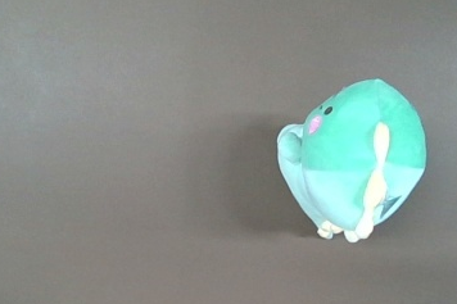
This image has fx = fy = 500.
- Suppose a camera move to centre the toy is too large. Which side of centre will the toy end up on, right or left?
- left
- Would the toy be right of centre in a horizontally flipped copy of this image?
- no
